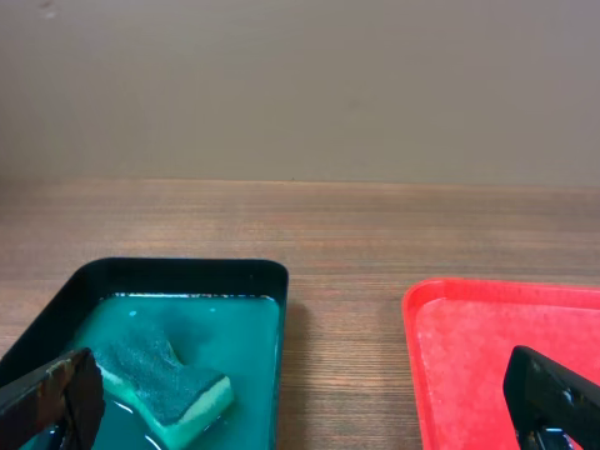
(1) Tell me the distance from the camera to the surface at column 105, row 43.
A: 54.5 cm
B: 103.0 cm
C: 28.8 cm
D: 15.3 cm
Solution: A
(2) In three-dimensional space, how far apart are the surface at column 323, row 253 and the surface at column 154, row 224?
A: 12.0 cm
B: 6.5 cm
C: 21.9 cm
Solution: C
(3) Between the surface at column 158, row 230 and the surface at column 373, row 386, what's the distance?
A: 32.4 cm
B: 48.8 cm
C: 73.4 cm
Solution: A
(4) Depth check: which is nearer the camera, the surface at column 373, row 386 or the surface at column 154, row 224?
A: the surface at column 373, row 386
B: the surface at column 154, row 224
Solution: A
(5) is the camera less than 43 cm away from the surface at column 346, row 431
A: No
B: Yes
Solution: B
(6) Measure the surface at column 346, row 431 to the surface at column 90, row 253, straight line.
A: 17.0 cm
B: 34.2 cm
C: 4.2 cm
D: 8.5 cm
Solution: B
